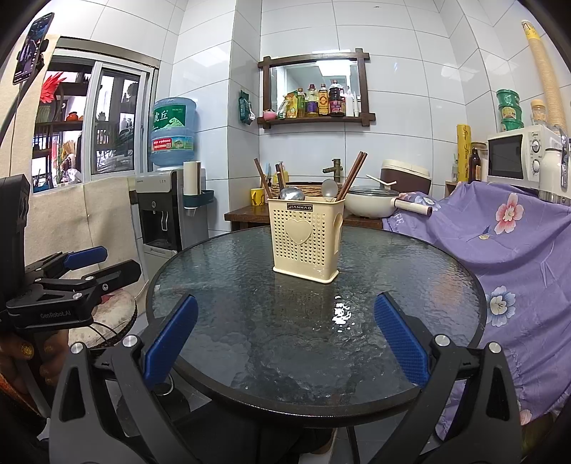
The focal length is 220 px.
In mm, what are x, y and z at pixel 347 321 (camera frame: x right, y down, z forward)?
(91, 136, 299)

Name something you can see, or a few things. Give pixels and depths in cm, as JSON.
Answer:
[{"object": "utensil holder", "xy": [306, 240], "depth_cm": 41.1}]

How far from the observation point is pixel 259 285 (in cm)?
41.6

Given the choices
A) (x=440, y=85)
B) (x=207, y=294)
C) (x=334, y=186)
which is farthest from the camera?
(x=440, y=85)

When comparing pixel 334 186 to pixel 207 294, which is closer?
pixel 207 294

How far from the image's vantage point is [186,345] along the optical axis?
24.4cm

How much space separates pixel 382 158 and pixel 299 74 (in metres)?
0.824

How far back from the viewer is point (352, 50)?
42.69 inches

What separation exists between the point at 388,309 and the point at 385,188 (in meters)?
1.029

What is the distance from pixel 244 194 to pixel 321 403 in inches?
50.11

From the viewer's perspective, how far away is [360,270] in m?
0.465

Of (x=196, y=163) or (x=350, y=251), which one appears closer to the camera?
(x=350, y=251)

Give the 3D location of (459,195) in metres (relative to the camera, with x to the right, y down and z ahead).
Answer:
(0.909, -0.182, 0.872)

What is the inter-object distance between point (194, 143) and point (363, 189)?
99.6 centimetres

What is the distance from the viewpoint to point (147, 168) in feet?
3.785

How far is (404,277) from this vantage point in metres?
0.418

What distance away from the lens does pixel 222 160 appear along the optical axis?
114.6cm

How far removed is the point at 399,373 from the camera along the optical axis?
0.188 metres
